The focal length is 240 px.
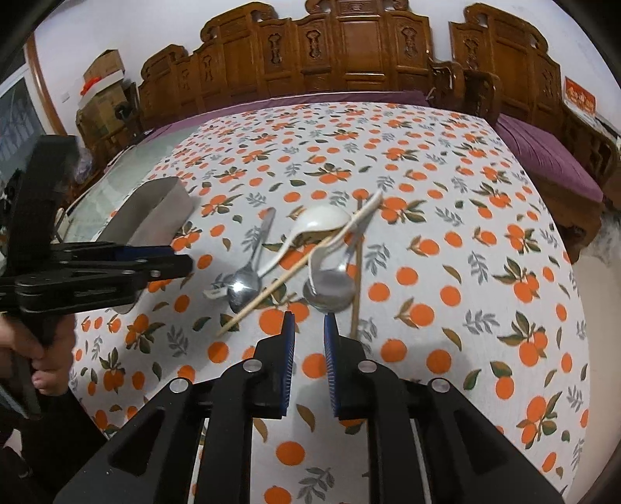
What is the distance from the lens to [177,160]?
0.488 m

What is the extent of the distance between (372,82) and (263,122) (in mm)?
789

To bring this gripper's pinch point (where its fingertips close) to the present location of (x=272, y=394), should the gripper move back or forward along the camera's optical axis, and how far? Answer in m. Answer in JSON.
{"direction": "back", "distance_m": 0.062}

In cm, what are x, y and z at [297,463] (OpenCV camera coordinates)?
(-0.9, 14.7, 12.8)

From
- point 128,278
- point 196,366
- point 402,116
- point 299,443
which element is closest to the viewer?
point 128,278

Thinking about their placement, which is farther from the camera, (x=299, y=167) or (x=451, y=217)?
(x=299, y=167)

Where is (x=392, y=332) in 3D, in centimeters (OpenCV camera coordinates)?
(6.8, 5.7, 18.0)

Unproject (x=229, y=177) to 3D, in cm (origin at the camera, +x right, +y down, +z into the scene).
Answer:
(-13.1, -13.9, 36.4)

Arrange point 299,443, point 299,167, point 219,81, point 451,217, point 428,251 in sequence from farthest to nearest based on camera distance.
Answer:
1. point 219,81
2. point 299,167
3. point 451,217
4. point 428,251
5. point 299,443

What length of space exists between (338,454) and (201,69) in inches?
71.82

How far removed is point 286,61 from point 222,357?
54.69 inches

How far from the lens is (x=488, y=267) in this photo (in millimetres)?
194

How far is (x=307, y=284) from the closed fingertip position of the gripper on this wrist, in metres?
0.085

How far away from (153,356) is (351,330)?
0.657 ft

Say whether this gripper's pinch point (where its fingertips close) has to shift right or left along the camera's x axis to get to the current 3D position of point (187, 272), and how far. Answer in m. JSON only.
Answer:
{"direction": "left", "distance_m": 0.100}

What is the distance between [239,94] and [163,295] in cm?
140.0

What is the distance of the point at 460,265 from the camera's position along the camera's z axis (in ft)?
0.664

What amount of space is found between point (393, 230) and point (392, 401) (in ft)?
0.679

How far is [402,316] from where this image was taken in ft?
0.611

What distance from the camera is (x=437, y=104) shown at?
26.01 inches

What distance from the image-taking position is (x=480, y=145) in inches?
13.22

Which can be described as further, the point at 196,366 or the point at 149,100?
the point at 149,100

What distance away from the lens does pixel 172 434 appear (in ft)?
0.142

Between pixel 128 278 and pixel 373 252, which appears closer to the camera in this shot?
pixel 128 278

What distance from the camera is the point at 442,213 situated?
0.246 m

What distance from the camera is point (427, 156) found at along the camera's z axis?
0.323 m

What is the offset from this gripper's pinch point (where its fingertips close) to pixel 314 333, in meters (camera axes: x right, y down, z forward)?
(0.003, 0.023, 0.062)
